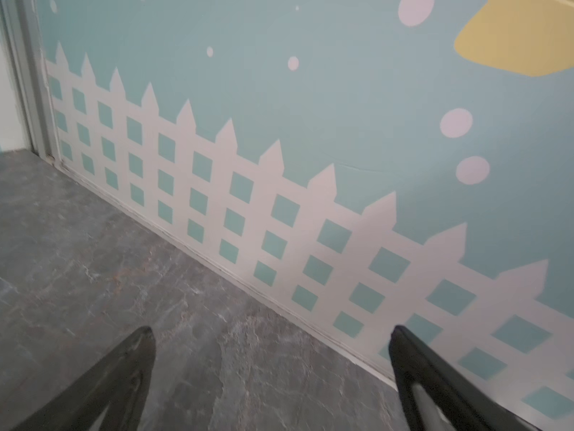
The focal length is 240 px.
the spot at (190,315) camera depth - 9.6 in
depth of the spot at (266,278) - 13.0 in
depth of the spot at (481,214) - 8.3 in
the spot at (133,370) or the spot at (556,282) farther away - the spot at (556,282)
